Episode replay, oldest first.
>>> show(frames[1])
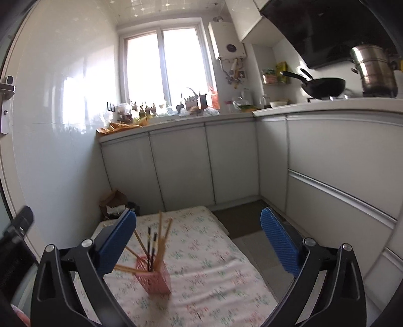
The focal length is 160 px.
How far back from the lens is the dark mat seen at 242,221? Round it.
1.05 meters

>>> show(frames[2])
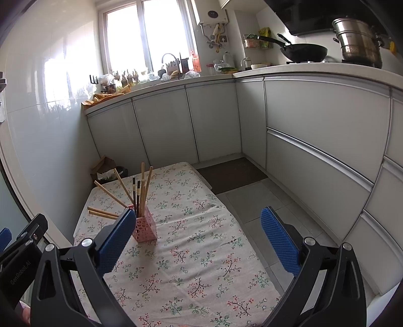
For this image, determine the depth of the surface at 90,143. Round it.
0.95 meters

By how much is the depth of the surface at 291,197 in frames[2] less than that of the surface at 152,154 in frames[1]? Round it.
0.23 meters

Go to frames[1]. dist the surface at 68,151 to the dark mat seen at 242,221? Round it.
1.20 meters

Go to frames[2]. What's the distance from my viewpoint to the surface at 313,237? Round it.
0.56 meters

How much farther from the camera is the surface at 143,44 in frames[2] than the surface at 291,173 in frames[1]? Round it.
0.45 meters

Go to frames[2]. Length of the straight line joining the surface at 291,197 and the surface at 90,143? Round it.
1.43 meters

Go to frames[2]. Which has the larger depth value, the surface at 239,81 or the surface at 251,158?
the surface at 251,158

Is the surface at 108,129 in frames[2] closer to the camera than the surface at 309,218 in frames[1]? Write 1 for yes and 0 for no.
0

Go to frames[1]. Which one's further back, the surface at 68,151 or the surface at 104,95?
the surface at 104,95

